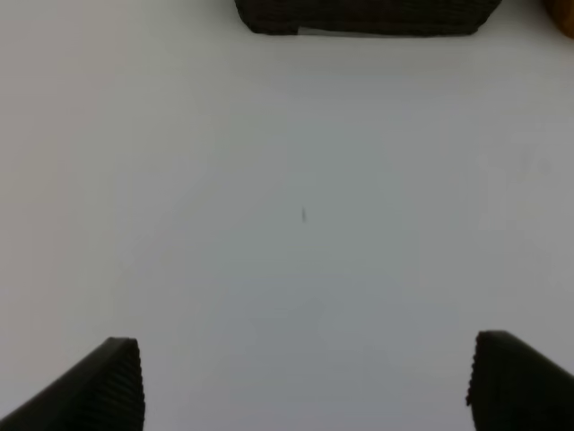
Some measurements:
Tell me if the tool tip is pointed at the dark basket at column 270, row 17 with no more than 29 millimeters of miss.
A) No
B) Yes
A
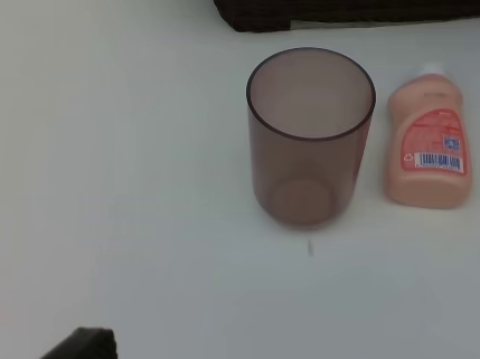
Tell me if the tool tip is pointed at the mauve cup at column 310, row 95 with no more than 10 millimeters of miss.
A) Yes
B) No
B
